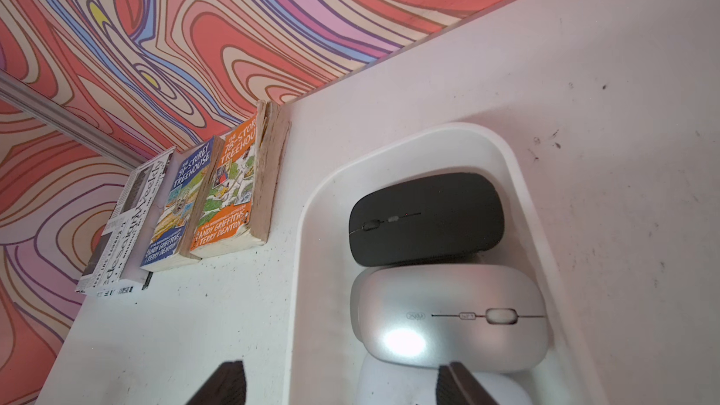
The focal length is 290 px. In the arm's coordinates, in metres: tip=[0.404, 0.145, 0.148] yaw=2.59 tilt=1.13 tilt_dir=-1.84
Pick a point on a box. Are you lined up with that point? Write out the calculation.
Box: pixel (475, 133)
Spot straight below the gripper: (440, 400)
Offset right in the image ~ 0.059 m
Offset up in the image ~ 0.139 m
Image right, in the arm's axes = (cos(yaw), sin(yaw)) = (cos(2.59), sin(2.59)) = (-0.852, 0.524)
Image up, in the arm's axes = (-sin(yaw), cos(yaw)) = (-0.524, -0.852)
Move = offset right * image right + offset up * image up = 0.059 * (-0.852, 0.524) + 0.139 * (-0.524, -0.852) = (-0.123, -0.088) m
New position = tip + move = (0.404, 0.145) + (-0.123, -0.088) = (0.281, 0.057) m
Length of the move = sqrt((-0.123)**2 + (-0.088)**2) = 0.151 m
Lined up (within 0.02 m)? 0.151 >= 0.02, so no
